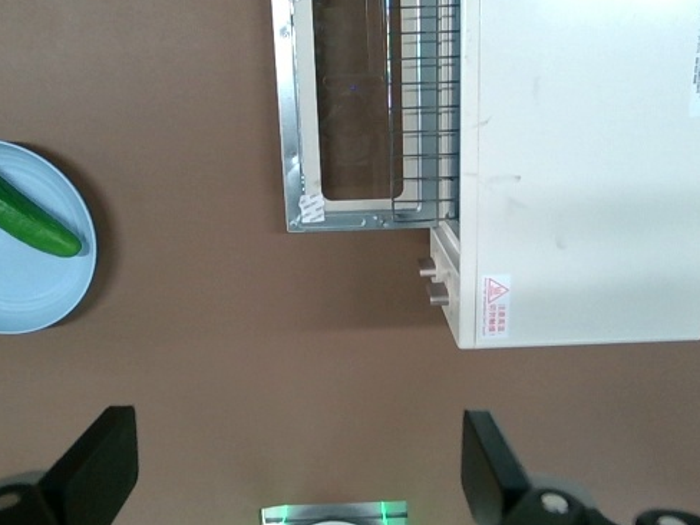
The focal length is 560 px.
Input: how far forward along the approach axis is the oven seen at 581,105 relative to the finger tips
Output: Roughly 266mm ahead of the tips.
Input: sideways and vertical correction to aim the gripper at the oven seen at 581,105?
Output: 182mm to the right and 105mm up, then it's aligned.
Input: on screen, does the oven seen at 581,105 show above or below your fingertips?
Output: In the shot, the oven seen at 581,105 is above the fingertips.
